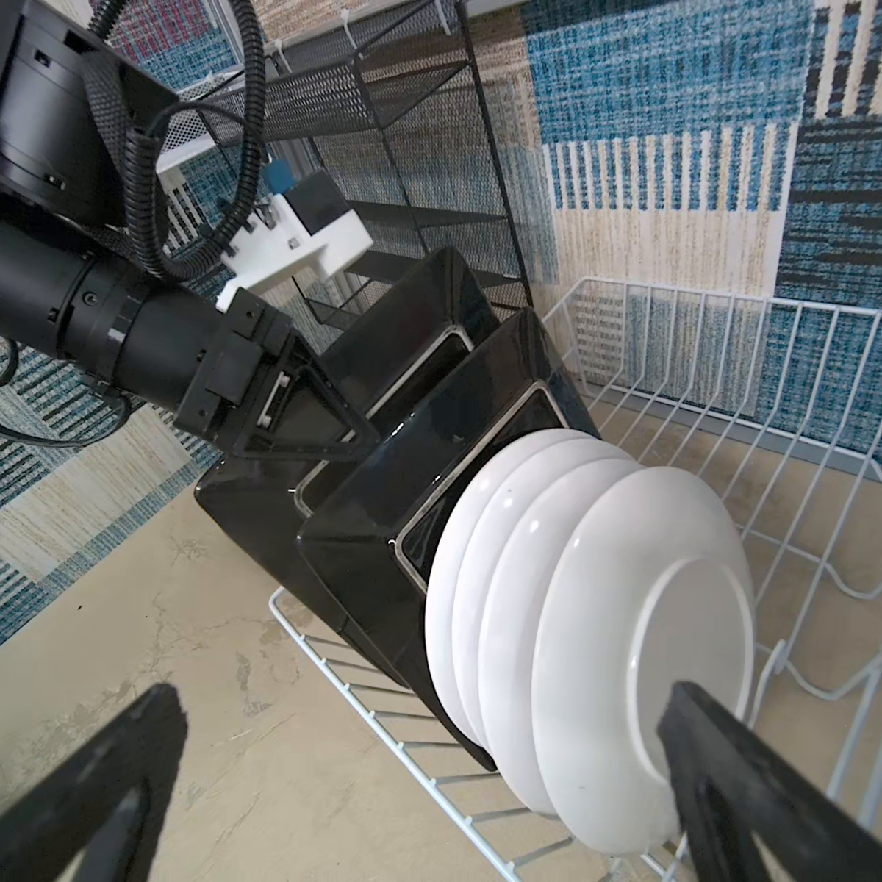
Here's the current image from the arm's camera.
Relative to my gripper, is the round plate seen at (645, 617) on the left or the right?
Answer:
right
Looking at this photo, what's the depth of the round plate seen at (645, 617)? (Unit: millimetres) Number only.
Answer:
241
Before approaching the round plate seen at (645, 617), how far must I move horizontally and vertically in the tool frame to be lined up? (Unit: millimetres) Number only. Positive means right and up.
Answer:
110, -95
